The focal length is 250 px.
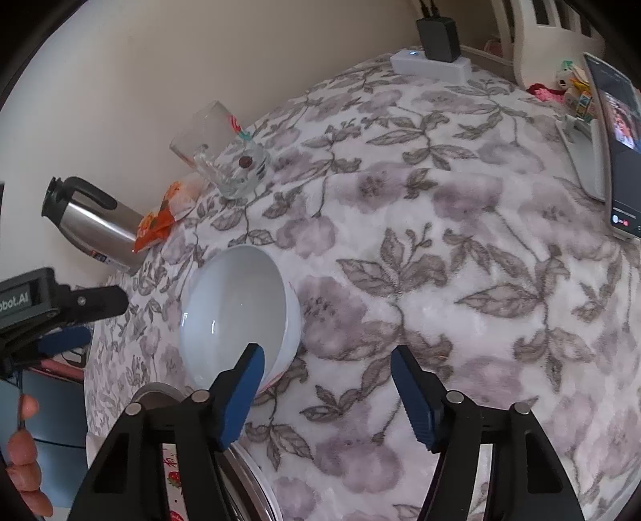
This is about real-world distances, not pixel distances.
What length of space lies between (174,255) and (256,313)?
228mm

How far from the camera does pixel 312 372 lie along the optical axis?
173 mm

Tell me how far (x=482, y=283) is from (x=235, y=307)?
0.189 m

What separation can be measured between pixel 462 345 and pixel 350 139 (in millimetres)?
232

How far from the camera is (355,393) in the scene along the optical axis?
0.155 meters

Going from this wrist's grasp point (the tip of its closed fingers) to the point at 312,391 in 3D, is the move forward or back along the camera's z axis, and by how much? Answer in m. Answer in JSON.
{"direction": "forward", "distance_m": 0.039}

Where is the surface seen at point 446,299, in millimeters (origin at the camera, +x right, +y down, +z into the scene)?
(80, 11, 148)

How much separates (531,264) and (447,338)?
82 mm

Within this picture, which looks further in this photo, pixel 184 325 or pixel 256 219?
pixel 256 219

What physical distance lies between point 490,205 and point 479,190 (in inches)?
0.67

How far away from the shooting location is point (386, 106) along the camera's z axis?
0.782ft

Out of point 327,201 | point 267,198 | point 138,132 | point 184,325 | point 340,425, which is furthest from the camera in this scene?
point 138,132

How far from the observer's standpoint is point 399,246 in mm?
176

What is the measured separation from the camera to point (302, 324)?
7.50 inches

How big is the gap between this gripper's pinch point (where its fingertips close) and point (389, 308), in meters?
0.058

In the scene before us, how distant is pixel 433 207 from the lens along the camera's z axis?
0.565 feet

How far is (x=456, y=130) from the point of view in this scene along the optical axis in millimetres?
185

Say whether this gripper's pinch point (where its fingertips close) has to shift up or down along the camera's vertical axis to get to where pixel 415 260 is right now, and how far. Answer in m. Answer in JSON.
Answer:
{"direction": "up", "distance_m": 0.052}

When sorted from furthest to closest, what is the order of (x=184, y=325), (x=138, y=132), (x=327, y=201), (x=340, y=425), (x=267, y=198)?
(x=138, y=132) > (x=267, y=198) > (x=327, y=201) > (x=184, y=325) > (x=340, y=425)

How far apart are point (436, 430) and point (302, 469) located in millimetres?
140

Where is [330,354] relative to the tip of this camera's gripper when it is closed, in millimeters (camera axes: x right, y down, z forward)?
(3, 15, 43)

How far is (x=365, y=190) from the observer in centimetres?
20.3

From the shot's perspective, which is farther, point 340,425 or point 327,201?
point 327,201

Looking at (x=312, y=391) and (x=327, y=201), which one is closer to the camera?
(x=312, y=391)

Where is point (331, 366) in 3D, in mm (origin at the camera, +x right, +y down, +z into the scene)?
(5, 60, 169)

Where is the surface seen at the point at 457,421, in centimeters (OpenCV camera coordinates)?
(4.0, 4.2, 5.8)

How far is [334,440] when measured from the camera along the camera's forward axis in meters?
0.148
